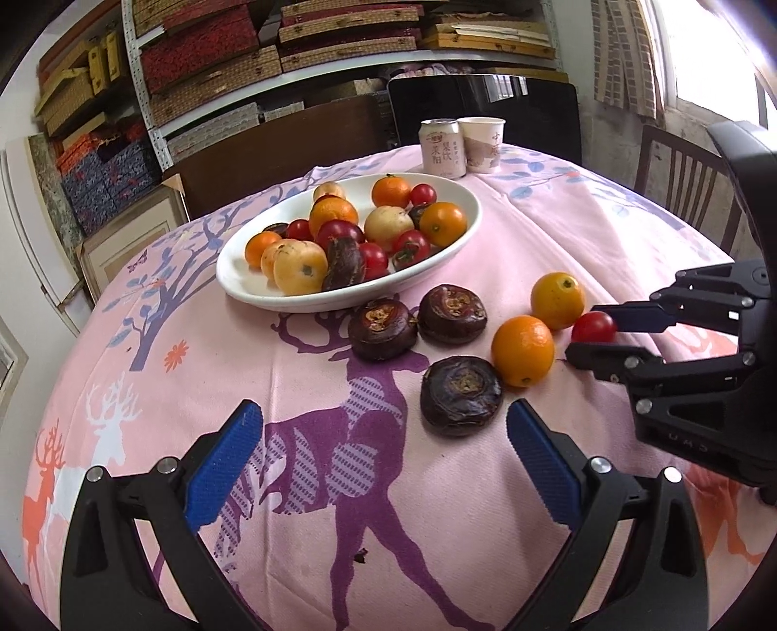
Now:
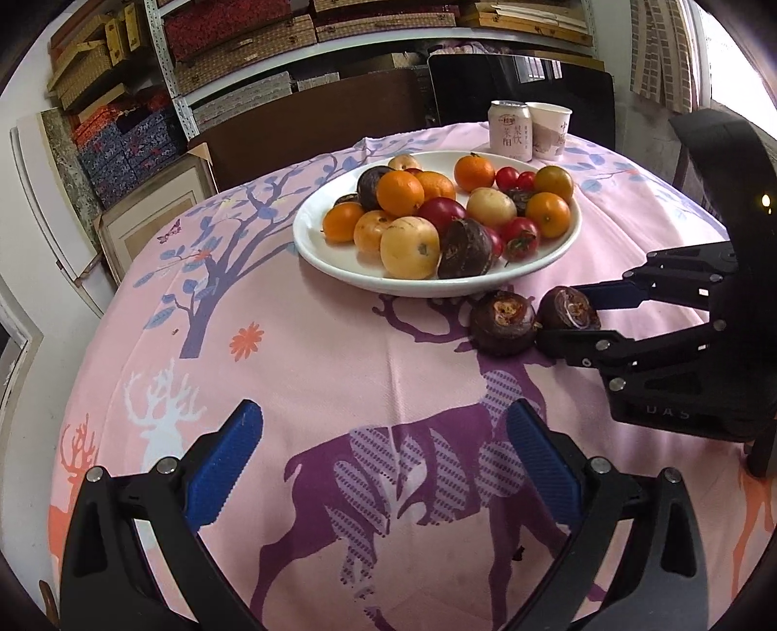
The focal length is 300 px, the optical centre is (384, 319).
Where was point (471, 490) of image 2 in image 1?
[321, 486]
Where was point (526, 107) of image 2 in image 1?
[455, 122]
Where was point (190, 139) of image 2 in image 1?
[164, 170]
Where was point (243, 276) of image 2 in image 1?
[185, 301]
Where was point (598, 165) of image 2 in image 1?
[535, 172]
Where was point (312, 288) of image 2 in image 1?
[230, 309]
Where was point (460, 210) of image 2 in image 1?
[353, 231]
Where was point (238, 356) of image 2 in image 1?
[168, 368]
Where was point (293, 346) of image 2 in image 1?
[207, 359]
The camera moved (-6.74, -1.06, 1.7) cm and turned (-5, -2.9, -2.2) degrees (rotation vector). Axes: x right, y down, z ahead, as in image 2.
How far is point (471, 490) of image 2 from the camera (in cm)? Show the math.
Match in image 1: (321, 486)
Lens distortion: too large to triangulate
Depth ≈ 11.8 cm
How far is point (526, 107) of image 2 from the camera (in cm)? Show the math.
Match in image 1: (455, 122)
Lens distortion: too large to triangulate
Depth ≈ 29.9 cm
